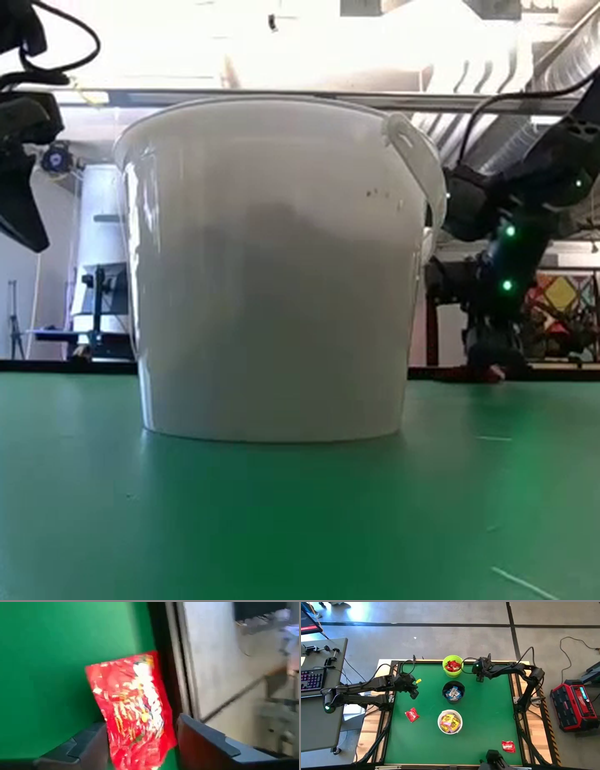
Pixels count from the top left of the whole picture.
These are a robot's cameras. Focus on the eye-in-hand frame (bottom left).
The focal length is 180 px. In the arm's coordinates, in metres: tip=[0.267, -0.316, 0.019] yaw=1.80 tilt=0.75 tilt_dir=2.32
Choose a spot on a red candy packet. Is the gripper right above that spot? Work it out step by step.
Red candy packet: at (134, 710)
Where the gripper would land: (146, 722)
Gap right in the picture ~ -0.010 m
Gap up in the picture ~ 0.009 m
Picture right, in the arm's axes = (cos(yaw), sin(yaw)) = (cos(1.80), sin(1.80)) = (-0.227, 0.974)
Picture up, in the arm's axes = (-sin(yaw), cos(yaw)) = (-0.974, -0.227)
Move = gap right * picture right + gap up * picture up = -0.010 * (-0.227, 0.974) + 0.009 * (-0.974, -0.227) = (-0.006, -0.012) m
New position = tip + move = (0.267, -0.316) + (-0.006, -0.012) = (0.261, -0.328) m
Length of the move = sqrt((-0.006)**2 + (-0.012)**2) = 0.013 m
Lined up (within 0.02 m)? 0.013 < 0.02, so yes
